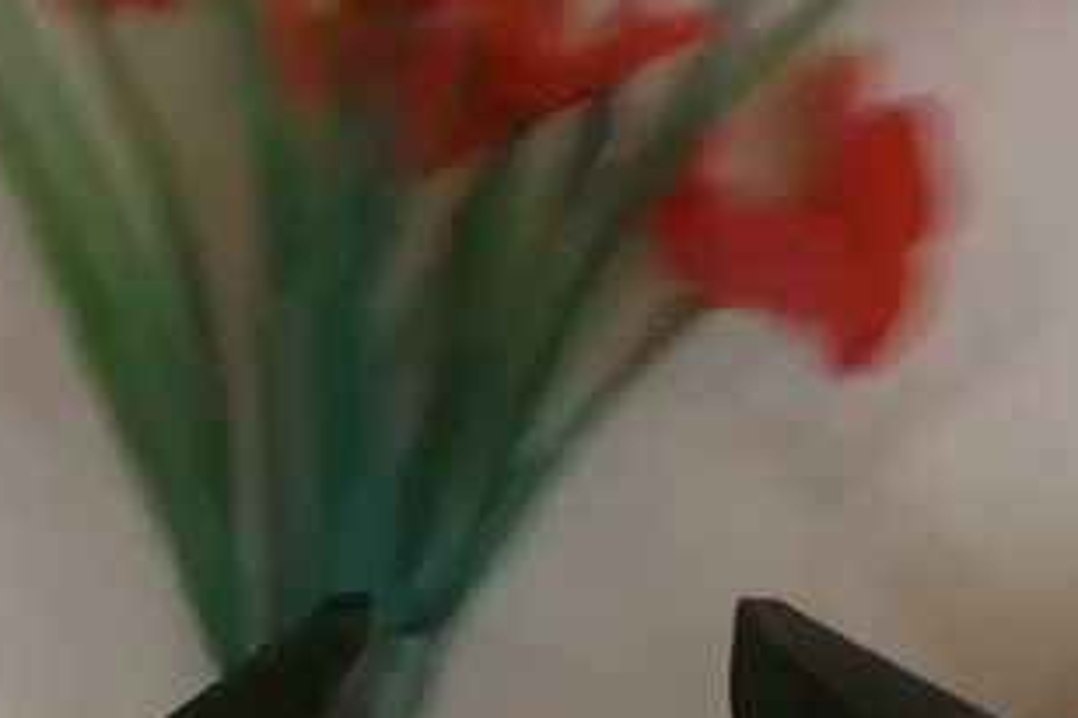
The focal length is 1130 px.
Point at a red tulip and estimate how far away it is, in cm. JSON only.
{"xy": [806, 257], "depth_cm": 15.2}
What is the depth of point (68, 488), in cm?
15.6
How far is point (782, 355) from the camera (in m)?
0.162
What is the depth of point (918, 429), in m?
0.170
